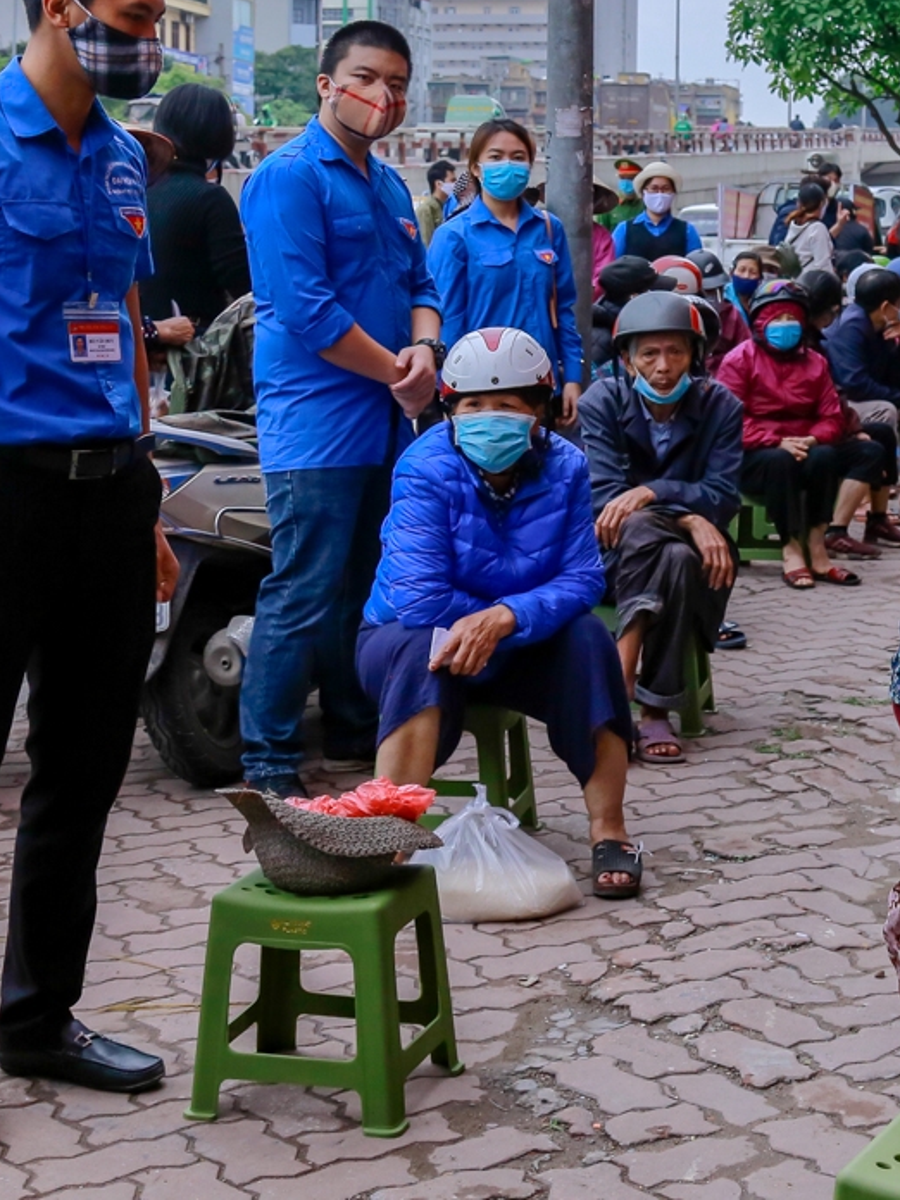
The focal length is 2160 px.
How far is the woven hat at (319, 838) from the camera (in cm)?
383.0
